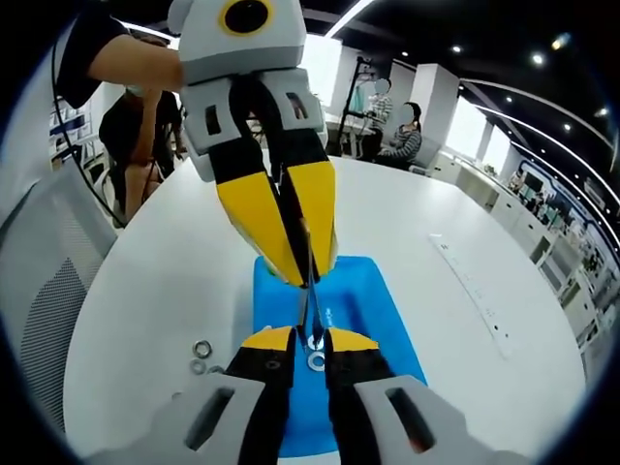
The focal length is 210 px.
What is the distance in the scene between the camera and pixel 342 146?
216.7 centimetres

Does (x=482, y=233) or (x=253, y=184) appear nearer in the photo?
(x=253, y=184)

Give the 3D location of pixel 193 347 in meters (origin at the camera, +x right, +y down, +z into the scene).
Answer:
(-0.109, 0.102, 0.146)

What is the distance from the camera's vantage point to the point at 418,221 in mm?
421

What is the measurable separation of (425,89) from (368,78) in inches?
101.77

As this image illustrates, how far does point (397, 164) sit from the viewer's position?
6.153 feet

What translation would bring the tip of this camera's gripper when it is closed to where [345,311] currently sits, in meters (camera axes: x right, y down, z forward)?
(0.033, 0.020, 0.085)

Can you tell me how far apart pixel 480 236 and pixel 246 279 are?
1.995 feet

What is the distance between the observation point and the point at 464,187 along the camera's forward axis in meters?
2.29

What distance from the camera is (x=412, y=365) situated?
0.12m

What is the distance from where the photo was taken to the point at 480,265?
332 millimetres

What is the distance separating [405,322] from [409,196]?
1.413 ft

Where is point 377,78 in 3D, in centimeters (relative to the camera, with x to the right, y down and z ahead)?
(56.4, -134.3, 129.6)

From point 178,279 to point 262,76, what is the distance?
0.722 feet

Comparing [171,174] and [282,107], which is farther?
[171,174]

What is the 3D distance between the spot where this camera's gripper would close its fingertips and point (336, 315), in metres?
0.09

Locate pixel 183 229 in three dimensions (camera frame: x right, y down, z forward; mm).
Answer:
(-192, -11, 266)

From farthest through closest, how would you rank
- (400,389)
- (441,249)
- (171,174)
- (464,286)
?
(171,174) → (441,249) → (464,286) → (400,389)

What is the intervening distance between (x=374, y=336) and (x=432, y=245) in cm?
26.2

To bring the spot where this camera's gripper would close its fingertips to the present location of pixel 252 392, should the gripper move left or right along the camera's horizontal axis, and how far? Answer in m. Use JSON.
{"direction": "left", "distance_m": 0.022}

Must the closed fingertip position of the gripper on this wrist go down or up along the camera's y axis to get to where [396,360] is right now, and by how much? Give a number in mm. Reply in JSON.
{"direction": "down", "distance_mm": 45}

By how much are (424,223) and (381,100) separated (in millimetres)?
1850

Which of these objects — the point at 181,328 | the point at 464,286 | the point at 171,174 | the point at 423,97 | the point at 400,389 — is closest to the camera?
the point at 400,389

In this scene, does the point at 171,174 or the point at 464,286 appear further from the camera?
the point at 171,174

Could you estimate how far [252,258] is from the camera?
0.826 ft

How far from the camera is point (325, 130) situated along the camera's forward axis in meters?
0.10

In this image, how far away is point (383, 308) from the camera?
177 millimetres
